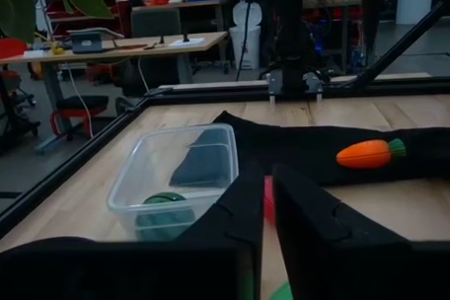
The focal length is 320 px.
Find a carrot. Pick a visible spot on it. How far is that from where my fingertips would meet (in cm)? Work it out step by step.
Where the fingertips would meet: pixel (268, 181), depth ≈ 11.0 cm
Carrot: pixel (367, 155), depth ≈ 44.2 cm
Ahead = object depth - fingertip depth = 44.2 - 11.0 = 33.2 cm
Right of the fingertips ≈ 16.8 cm
Down from the fingertips ≈ 2.2 cm
Straight-line distance = sqrt(ahead^2 + right^2 + down^2) = sqrt(33.2^2 + 16.8^2 + 2.2^2) = 37.3 cm
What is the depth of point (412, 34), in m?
0.685
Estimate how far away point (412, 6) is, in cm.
452.4
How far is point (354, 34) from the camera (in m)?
3.296
